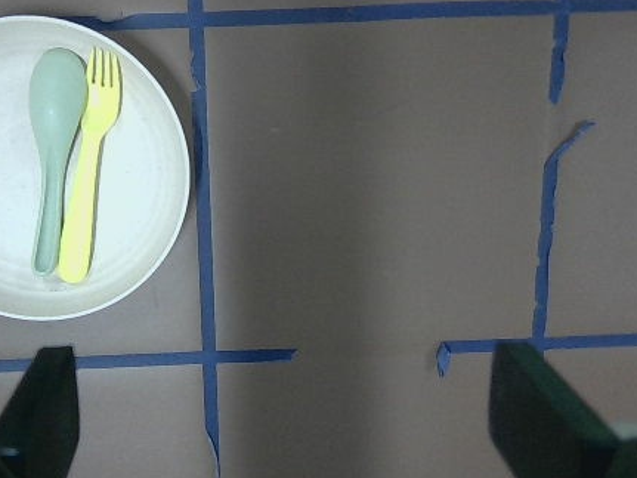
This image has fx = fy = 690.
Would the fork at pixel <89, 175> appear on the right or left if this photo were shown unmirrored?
left
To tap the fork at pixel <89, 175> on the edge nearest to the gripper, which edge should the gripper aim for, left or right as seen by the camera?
right
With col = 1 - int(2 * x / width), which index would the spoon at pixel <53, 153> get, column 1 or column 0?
column 1
